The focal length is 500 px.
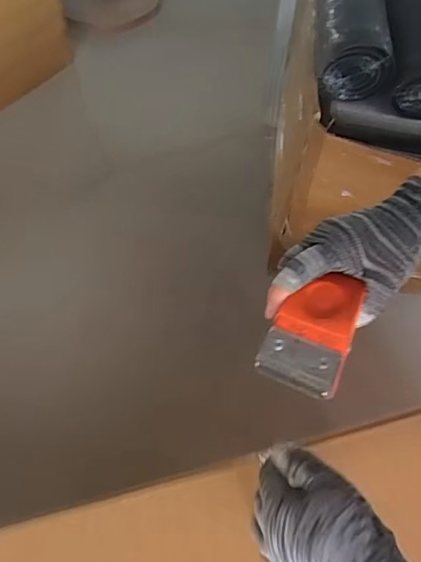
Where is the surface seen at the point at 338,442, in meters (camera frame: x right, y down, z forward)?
(0.133, 0.165, 0.527)

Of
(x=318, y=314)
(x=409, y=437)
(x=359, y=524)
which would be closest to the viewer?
(x=359, y=524)

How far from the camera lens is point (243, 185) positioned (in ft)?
5.50

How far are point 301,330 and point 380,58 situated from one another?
0.57m

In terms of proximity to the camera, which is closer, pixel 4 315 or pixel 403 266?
pixel 403 266

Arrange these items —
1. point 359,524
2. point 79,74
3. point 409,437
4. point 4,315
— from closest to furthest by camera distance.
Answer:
point 359,524
point 409,437
point 4,315
point 79,74

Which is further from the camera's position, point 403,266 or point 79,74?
point 79,74

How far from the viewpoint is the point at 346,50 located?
75.5 cm

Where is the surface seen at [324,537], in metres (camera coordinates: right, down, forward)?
(0.078, 0.172, 0.351)

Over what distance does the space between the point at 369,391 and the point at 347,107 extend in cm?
84.9

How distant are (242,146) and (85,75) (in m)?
0.69

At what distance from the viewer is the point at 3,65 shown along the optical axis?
1.78 metres

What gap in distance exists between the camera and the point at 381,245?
1.299ft

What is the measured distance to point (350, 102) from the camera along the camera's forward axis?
33.00 inches

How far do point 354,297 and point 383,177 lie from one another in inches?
17.04

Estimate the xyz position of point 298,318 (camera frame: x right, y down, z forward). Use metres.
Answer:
(0.067, 0.028, 0.381)

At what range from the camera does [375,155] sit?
0.74 metres

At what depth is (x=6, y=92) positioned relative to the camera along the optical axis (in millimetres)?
1857

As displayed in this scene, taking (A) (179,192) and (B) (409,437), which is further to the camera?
(A) (179,192)

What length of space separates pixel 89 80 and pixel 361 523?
1825 millimetres

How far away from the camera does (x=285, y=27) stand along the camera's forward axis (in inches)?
48.37

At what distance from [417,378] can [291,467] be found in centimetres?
112.5

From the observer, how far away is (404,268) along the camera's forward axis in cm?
40.0
